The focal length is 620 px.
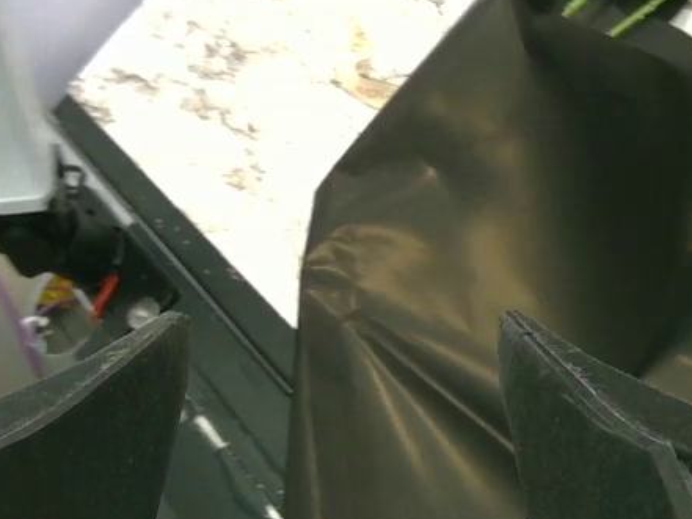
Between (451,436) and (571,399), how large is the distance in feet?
1.055

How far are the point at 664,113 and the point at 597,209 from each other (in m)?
0.084

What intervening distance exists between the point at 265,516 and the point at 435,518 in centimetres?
12.5

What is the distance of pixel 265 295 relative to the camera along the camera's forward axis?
511 mm

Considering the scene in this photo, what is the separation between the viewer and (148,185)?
61.9cm

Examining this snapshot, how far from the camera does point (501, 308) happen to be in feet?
1.361

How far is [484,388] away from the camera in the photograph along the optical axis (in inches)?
15.78

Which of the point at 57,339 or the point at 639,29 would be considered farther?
the point at 57,339

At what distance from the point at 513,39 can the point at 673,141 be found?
150 millimetres

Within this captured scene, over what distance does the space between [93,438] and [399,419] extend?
1.098 feet

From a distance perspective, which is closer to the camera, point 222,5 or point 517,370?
point 517,370

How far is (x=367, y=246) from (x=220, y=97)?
25.8cm

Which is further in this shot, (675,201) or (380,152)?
(380,152)

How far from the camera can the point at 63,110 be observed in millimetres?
727

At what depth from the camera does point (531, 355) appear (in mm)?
116

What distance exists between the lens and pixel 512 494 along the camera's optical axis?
1.222ft

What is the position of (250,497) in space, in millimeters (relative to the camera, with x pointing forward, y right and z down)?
(451, -69, 173)

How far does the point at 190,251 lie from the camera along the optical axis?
1.852 feet

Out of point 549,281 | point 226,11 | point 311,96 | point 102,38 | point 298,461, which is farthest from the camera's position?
point 102,38

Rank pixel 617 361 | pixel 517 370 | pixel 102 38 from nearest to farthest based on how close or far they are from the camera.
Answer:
pixel 517 370 → pixel 617 361 → pixel 102 38

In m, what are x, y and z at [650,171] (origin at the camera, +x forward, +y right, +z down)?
(0.408, 0.207, -0.060)

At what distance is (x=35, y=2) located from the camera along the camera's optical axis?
27.09 inches

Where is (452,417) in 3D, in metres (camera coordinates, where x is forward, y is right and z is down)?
(0.401, 0.070, 0.103)
